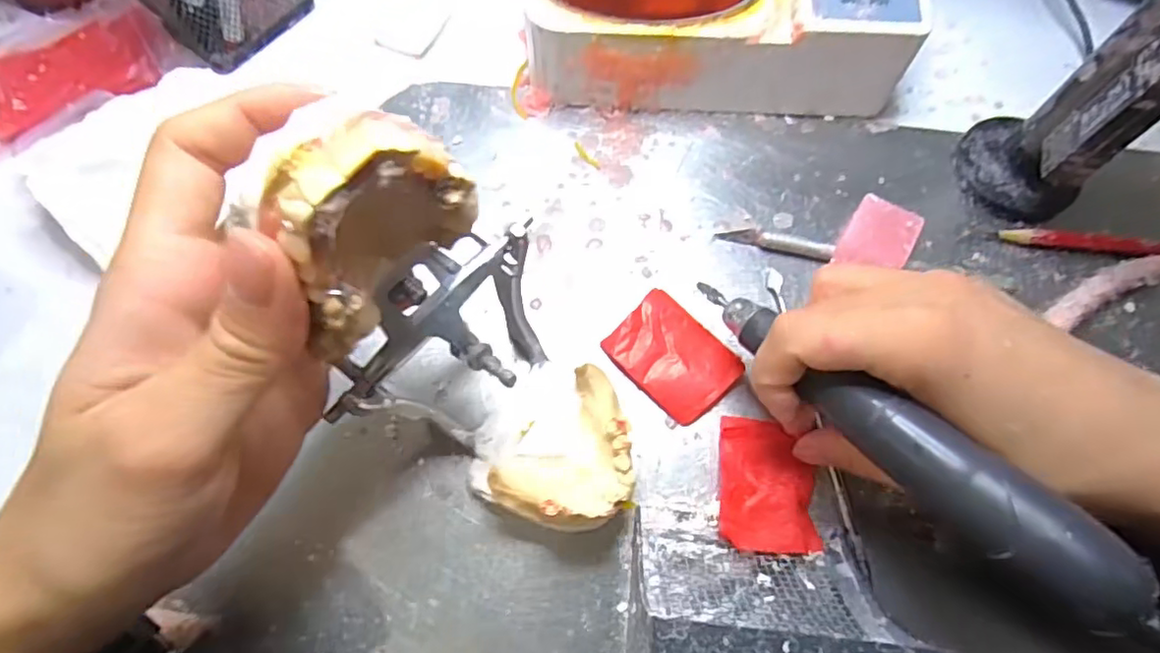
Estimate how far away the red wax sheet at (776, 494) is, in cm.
25.6
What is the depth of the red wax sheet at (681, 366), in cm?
27.8
